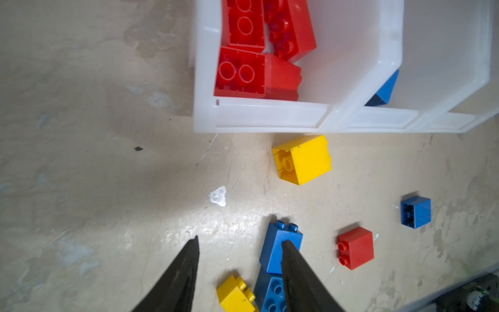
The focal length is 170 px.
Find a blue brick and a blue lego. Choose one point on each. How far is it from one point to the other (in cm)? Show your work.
Blue brick: at (269, 286), depth ≈ 15.9 cm
Blue lego: at (416, 206), depth ≈ 23.4 cm
Offset across the image ≈ 21.5 cm
Depth offset = 23.4 - 15.9 = 7.5 cm
Total distance = √(offset across the image² + depth offset²) = √(21.5² + 7.5²) = 22.8 cm
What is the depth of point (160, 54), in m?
0.139
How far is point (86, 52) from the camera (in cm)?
12.4
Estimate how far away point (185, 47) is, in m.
0.145
